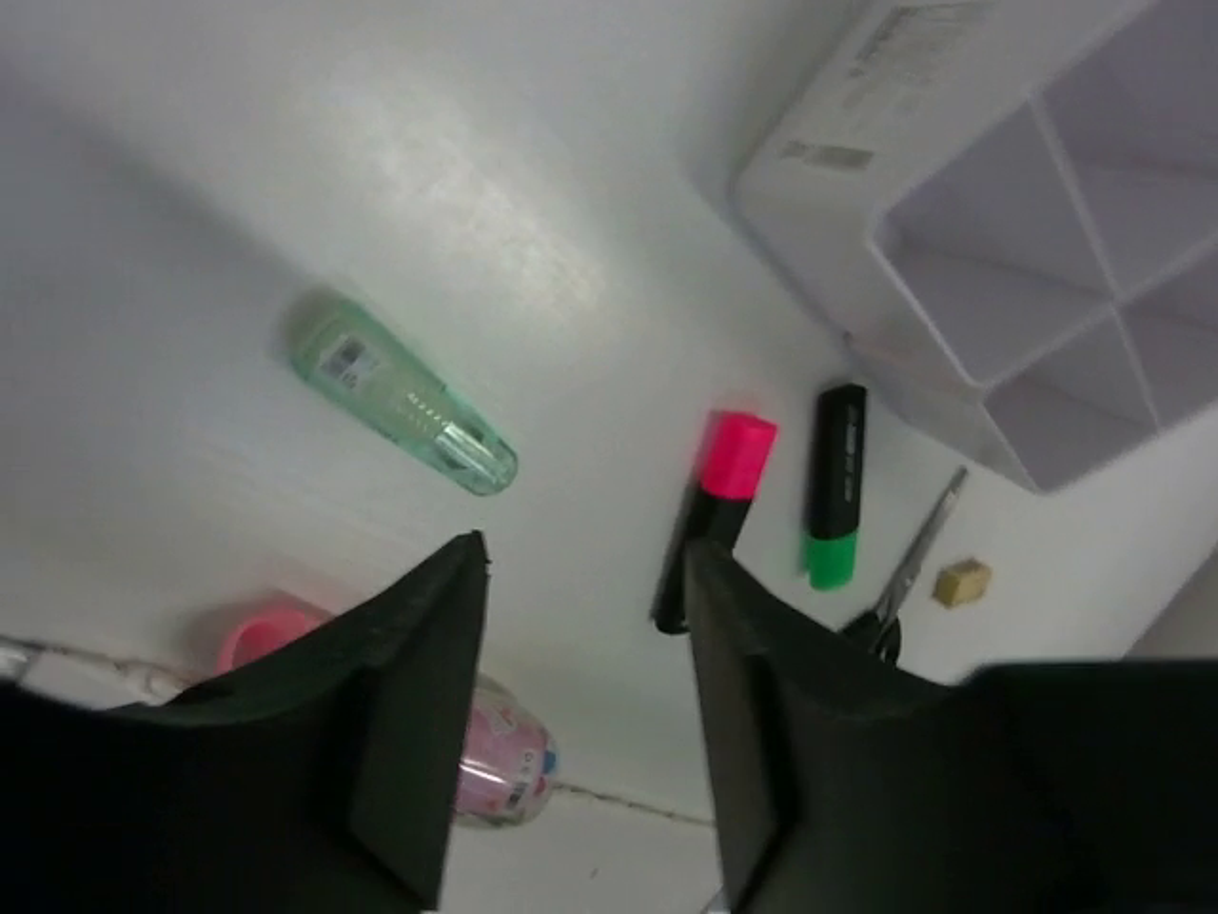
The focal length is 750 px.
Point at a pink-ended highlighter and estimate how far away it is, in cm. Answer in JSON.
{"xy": [743, 438], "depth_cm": 30.0}
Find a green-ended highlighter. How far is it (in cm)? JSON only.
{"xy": [834, 476], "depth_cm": 33.8}
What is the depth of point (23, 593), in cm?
20.8
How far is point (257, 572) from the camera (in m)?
0.239
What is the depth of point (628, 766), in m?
0.377
